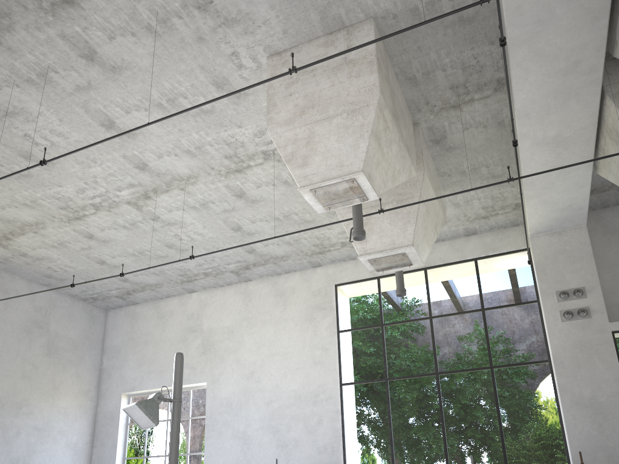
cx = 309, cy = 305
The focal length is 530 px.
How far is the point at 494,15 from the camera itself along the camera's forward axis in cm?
858

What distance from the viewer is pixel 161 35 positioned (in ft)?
28.8

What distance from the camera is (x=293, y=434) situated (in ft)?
53.5

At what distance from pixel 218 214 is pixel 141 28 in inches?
238

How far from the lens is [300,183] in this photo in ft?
26.6

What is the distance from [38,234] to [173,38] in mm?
8575

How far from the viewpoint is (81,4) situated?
8.17m

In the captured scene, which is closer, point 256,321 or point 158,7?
point 158,7

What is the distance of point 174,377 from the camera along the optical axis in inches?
119

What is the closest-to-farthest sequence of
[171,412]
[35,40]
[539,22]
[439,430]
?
[171,412] < [539,22] < [35,40] < [439,430]

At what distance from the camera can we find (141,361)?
19.7 metres

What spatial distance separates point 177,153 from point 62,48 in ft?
10.6

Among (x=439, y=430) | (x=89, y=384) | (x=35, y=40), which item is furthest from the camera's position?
(x=439, y=430)

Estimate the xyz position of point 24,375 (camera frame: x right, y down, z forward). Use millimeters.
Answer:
(-9265, 2266, 17259)

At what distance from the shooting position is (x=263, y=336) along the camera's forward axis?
17.8m

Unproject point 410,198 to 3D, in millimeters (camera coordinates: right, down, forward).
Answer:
(2015, -2138, 10568)

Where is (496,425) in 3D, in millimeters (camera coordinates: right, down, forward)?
(9032, 5758, 25633)

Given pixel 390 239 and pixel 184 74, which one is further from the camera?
pixel 390 239

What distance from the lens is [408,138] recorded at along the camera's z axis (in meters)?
9.91

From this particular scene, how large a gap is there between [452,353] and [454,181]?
20.2 metres

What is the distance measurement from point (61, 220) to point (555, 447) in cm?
2300

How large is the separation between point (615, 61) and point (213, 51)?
7.13 metres

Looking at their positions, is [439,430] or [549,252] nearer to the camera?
[549,252]
